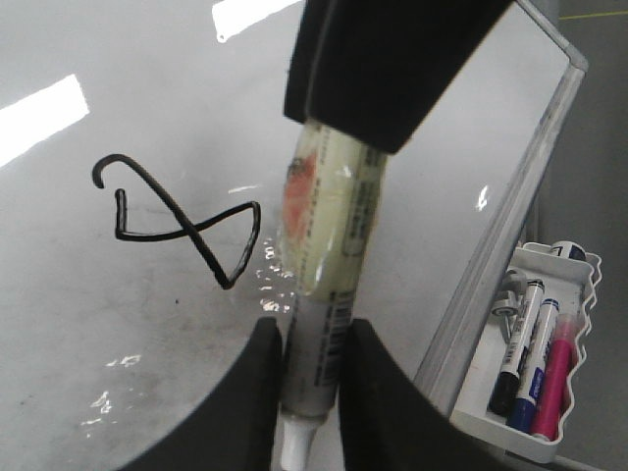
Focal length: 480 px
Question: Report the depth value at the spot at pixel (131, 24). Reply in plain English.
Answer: Somewhere near 208 millimeters.

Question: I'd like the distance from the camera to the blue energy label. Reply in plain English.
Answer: I can't answer that: there isn't a blue energy label in the photo.

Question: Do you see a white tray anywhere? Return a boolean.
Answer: True

